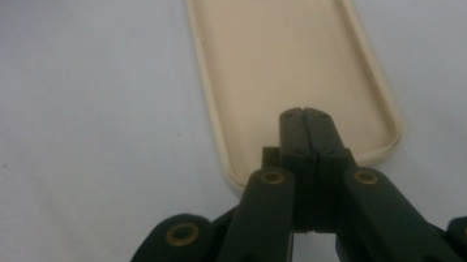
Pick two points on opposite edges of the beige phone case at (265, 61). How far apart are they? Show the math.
Real size ≈ 8.6 cm
Edges: (202, 74), (366, 41)
Size in pixels = √((366 - 202)² + (74 - 41)²) = 167 px
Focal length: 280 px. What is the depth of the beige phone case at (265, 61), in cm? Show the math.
Distance = focal length · real size / size in pixels = 280 · 8.6 / 167 = 14.4 cm
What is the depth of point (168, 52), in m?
0.152
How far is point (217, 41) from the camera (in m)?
0.153
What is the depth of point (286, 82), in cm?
14.3
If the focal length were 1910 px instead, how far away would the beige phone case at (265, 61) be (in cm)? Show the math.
Distance = focal length · real size / size in pixels = 1910 · 8.6 / 167 = 98.4 cm
